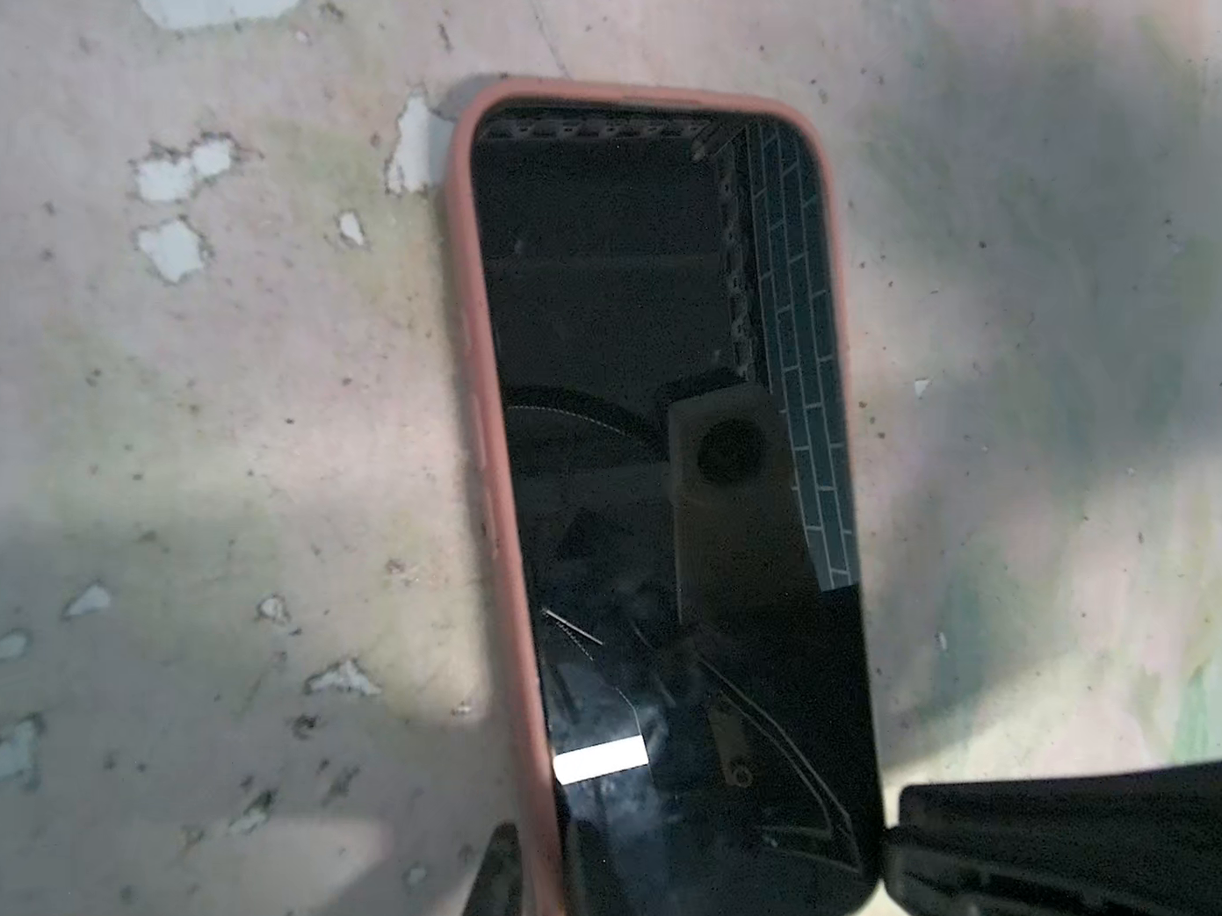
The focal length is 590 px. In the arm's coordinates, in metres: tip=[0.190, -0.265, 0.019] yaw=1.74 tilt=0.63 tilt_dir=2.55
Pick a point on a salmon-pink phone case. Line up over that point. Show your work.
Salmon-pink phone case: at (524, 90)
Where the gripper would land: (508, 818)
Gap right in the picture ≈ 0.002 m
Gap up in the picture ≈ 0.115 m
Picture right, in the arm's axes = (cos(yaw), sin(yaw)) = (cos(1.74), sin(1.74)) = (-0.168, 0.986)
Picture up, in the arm's axes = (-sin(yaw), cos(yaw)) = (-0.986, -0.168)
Move = gap right × picture right + gap up × picture up = 0.002 × (-0.168, 0.986) + 0.115 × (-0.986, -0.168) = (-0.114, -0.017) m
New position = tip + move = (0.190, -0.265) + (-0.114, -0.017) = (0.076, -0.282) m
Distance to move = √((-0.114)² + (-0.017)²) = 0.115 m
Lined up before moving (within 0.02 m)? 0.115 ≥ 0.02, so no
